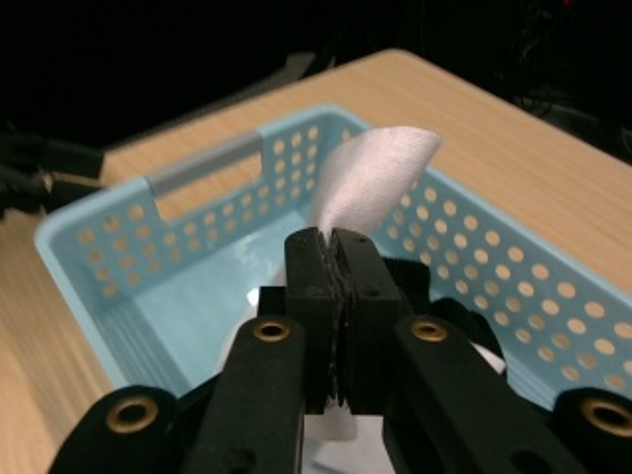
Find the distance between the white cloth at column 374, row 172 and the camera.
Roughly 12.0 cm from the viewpoint.
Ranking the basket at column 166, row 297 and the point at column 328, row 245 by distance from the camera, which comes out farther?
The basket at column 166, row 297.
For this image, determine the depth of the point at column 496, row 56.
I'd estimate 135.5 cm.
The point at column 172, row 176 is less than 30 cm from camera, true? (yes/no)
Yes.
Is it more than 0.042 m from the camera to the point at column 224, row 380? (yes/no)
Yes.
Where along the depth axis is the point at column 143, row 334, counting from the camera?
Around 25.9 cm.
